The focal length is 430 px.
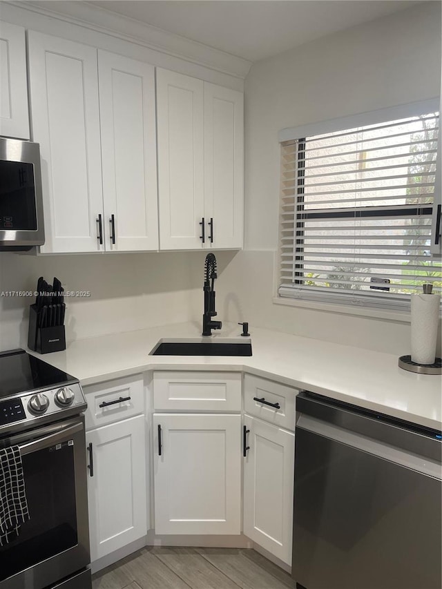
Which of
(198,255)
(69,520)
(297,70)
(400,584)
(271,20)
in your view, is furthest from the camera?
(198,255)

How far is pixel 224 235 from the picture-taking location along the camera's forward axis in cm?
259

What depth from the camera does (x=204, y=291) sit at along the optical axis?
8.10 feet

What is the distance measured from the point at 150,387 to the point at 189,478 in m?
0.48

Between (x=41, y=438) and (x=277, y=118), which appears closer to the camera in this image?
(x=41, y=438)

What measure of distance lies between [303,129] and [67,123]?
48.2 inches

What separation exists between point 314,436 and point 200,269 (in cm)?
152

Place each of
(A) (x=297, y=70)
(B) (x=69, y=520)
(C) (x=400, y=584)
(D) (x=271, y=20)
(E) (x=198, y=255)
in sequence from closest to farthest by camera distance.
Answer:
1. (C) (x=400, y=584)
2. (B) (x=69, y=520)
3. (D) (x=271, y=20)
4. (A) (x=297, y=70)
5. (E) (x=198, y=255)

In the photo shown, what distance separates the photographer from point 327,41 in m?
2.21

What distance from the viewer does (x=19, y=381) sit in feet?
5.58

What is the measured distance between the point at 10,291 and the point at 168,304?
0.98 metres

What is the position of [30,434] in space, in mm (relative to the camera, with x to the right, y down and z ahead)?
(-685, 505, 1562)

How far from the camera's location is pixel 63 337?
214 cm

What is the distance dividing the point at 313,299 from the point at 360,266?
0.34 meters

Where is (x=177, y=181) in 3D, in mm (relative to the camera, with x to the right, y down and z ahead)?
(-233, -607, 2340)

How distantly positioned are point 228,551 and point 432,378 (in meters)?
1.30

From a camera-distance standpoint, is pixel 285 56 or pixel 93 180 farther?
pixel 285 56

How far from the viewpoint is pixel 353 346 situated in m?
2.23

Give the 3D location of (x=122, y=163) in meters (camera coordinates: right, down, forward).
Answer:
(-0.48, -0.64, 2.11)

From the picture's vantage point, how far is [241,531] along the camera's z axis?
2098mm

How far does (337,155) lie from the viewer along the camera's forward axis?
7.47 ft

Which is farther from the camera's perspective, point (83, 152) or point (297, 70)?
point (297, 70)

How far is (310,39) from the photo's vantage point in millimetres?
2240
